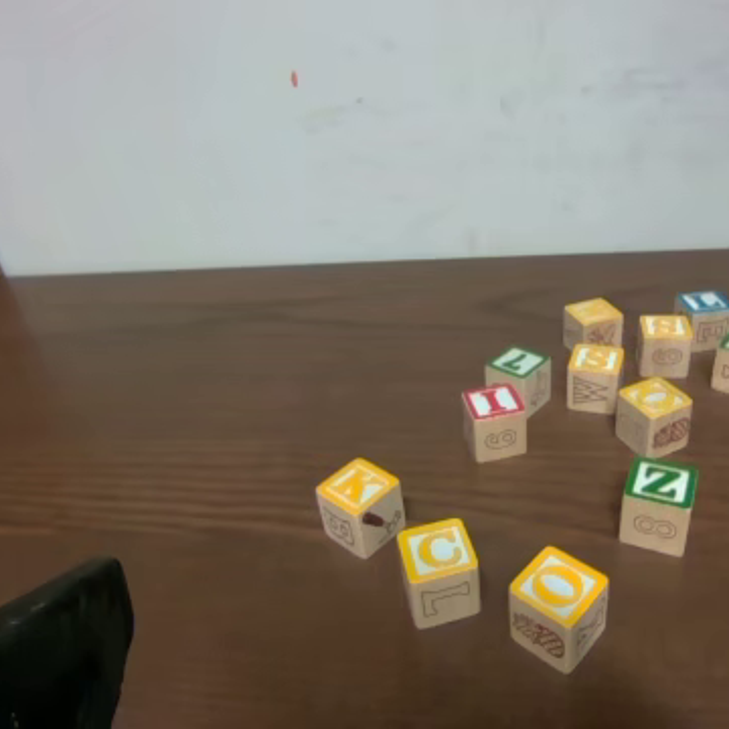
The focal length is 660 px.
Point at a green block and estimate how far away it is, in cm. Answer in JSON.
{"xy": [663, 482], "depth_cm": 30.0}
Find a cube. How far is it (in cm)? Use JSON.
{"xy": [559, 596], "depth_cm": 25.3}
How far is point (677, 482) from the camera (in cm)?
29.9
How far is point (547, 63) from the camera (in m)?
0.525
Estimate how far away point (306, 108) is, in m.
0.562
